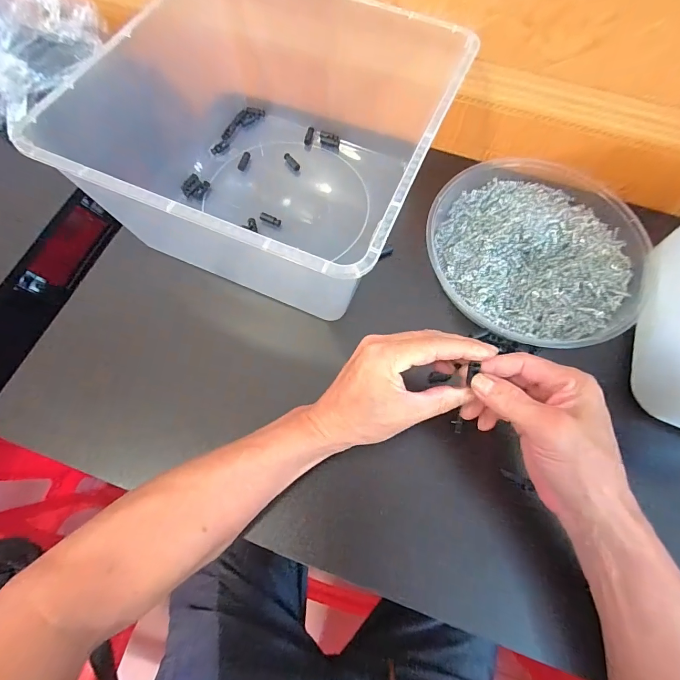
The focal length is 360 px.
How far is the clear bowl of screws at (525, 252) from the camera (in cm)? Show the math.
Endpoints: (426, 247), (651, 247)
Actual size ~ 24.2 cm
Size in the image = 651 - 426 = 225 px
Depth = focal length * actual size / size in the image = 360 * 24.2 / 225 = 38.7 cm
